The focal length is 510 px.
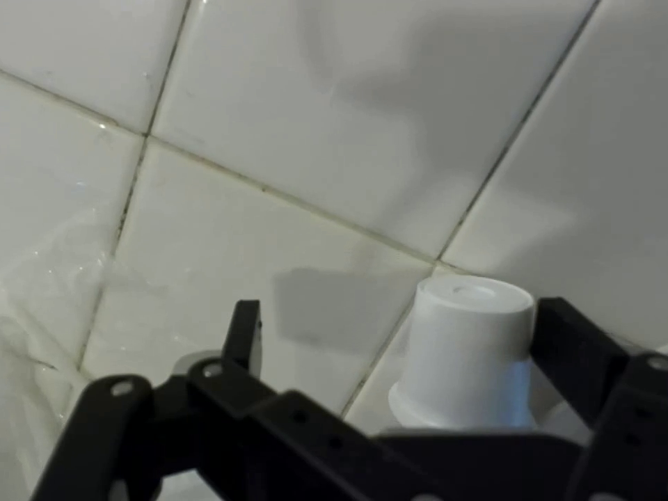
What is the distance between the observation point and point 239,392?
105 millimetres

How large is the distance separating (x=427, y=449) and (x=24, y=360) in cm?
18.6

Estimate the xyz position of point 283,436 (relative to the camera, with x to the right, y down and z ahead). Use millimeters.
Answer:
(-9, 32, 86)

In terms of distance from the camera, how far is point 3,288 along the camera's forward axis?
194mm

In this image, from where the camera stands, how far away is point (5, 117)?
16.7 centimetres

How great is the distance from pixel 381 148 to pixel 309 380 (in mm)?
99

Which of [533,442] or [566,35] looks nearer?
[533,442]

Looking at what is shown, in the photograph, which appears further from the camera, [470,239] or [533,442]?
[470,239]

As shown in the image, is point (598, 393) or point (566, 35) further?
point (566, 35)

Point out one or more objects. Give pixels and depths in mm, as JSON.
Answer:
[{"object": "white cup", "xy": [466, 355], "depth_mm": 158}]

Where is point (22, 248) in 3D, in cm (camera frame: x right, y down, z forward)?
(-11.8, -0.1, 18.7)

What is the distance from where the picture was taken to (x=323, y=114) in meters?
0.165

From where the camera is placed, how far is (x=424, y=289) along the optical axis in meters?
0.172

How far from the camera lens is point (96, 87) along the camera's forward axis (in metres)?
0.162

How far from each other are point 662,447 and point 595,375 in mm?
47

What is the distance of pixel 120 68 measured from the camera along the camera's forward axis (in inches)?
6.29

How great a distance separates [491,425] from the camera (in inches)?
6.35

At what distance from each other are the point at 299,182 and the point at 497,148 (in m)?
0.065
